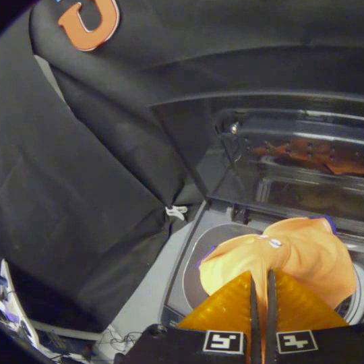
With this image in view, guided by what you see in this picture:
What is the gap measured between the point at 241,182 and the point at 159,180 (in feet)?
2.796

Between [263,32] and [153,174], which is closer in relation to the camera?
[263,32]

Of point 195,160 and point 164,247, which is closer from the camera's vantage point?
point 195,160

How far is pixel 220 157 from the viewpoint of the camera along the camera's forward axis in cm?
25.2

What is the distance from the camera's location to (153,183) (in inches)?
43.70

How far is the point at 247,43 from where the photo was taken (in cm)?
35.8

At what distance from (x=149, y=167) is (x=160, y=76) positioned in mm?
555

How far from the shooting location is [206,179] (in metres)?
0.317

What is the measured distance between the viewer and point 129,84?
63.5cm

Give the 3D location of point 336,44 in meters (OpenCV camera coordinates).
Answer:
(0.252, -0.315, 0.254)

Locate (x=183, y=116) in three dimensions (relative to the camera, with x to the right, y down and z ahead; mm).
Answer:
(-2, -79, 223)

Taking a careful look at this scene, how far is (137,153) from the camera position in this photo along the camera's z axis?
0.974 m

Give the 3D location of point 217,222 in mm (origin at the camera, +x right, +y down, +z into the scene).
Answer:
(57, 76, 352)

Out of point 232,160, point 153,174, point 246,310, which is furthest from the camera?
point 153,174

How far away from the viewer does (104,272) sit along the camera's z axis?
121.5 centimetres

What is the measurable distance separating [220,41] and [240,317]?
1.720ft

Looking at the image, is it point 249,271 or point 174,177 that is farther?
point 174,177

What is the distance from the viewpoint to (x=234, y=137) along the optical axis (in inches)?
8.11

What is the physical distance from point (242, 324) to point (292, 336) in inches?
1.00

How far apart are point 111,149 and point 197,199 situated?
521 millimetres

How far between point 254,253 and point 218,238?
0.222 meters

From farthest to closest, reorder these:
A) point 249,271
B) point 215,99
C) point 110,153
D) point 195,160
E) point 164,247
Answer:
point 164,247 > point 110,153 > point 195,160 > point 215,99 > point 249,271

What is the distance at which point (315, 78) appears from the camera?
0.350 m
